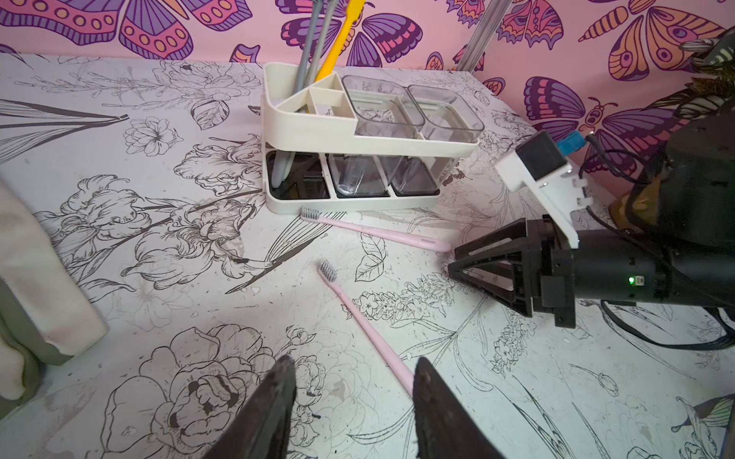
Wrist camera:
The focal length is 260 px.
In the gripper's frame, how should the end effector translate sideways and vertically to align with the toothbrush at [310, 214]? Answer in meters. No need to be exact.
left: 0.05 and down: 0.03
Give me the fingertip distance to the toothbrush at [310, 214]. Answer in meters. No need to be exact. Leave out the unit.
0.21
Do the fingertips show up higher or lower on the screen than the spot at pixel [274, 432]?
higher
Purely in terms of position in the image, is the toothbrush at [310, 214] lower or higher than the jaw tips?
higher
